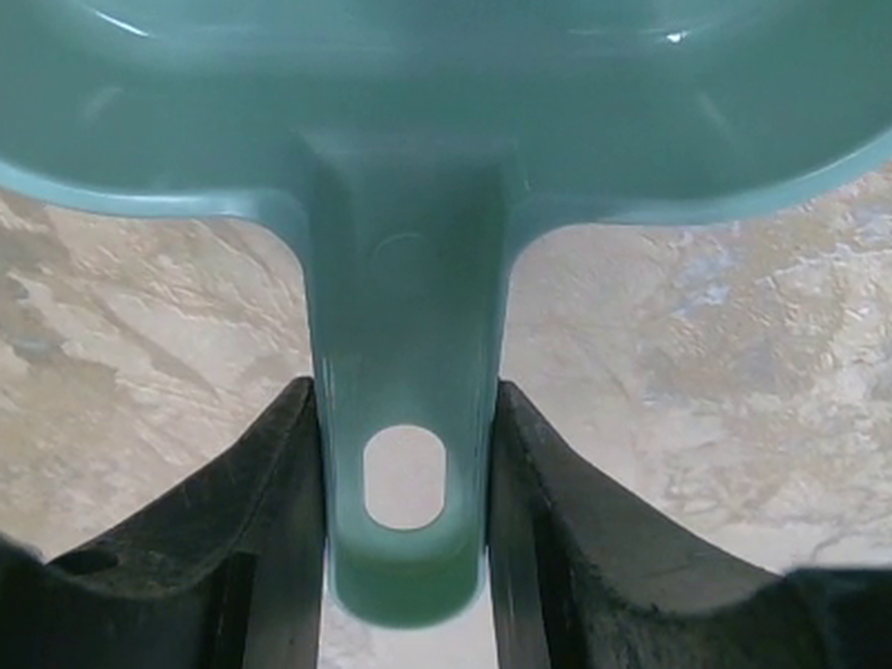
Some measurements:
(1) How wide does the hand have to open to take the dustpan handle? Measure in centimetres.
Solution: 2.6
